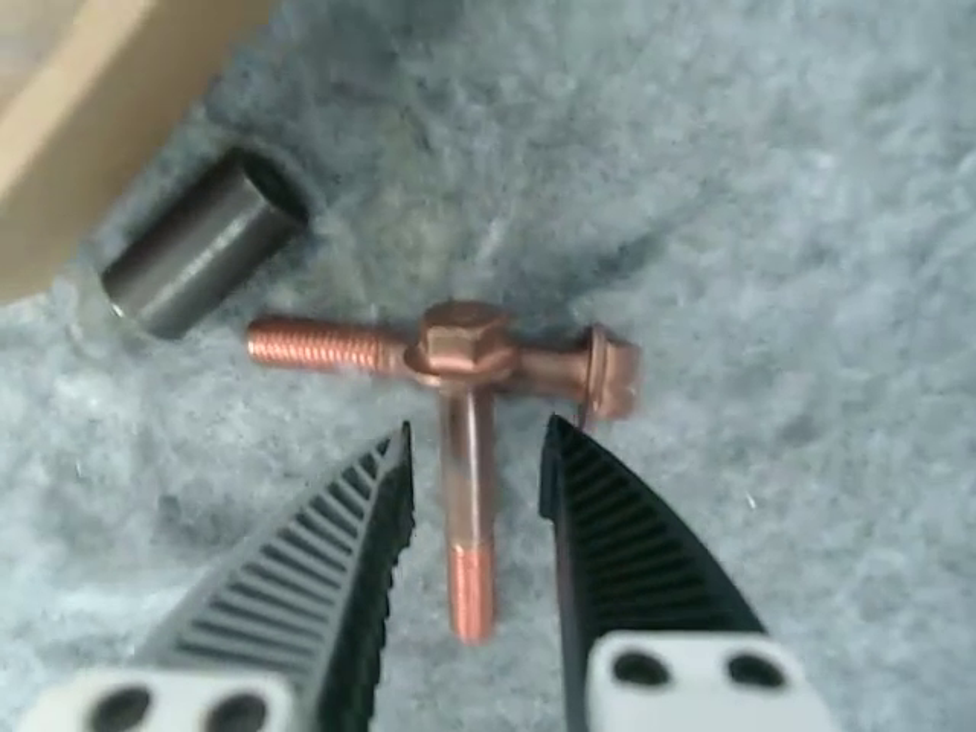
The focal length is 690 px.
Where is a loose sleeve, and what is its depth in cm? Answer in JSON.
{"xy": [200, 260], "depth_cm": 11.9}
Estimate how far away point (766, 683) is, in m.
0.07
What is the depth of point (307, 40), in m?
0.12
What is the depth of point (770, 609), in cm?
14.7
